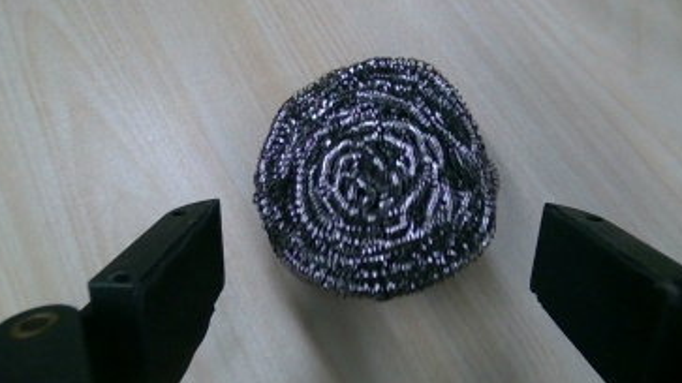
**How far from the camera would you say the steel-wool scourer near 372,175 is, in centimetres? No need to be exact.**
Roughly 9 cm.

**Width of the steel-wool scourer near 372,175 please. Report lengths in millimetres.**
55 mm, roughly.

